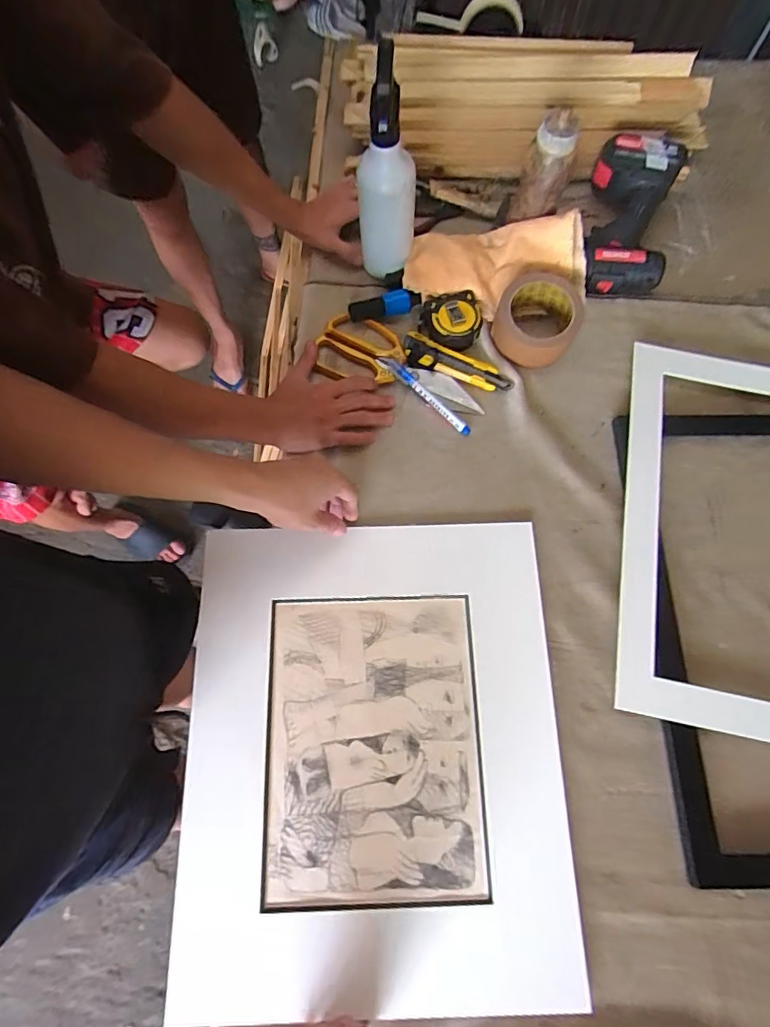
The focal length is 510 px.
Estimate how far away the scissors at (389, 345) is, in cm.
65.0
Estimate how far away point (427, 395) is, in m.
0.626
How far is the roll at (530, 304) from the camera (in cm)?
64.5
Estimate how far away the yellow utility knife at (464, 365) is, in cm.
64.6
